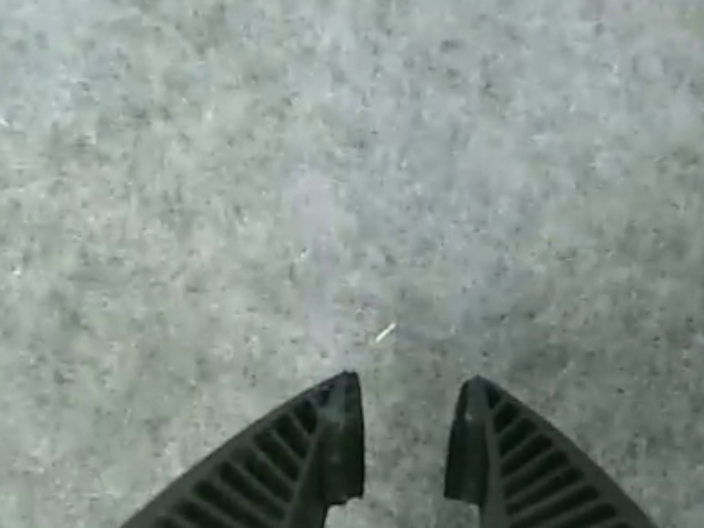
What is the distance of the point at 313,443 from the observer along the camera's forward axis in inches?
4.67

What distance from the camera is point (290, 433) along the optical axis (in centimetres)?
12.1

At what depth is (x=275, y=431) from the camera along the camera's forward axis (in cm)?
11.8

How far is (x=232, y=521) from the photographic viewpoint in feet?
0.322

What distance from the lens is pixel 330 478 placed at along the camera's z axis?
123mm

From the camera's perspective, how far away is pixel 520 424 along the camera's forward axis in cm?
11.9

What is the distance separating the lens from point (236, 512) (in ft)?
0.328

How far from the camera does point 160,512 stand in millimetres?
97
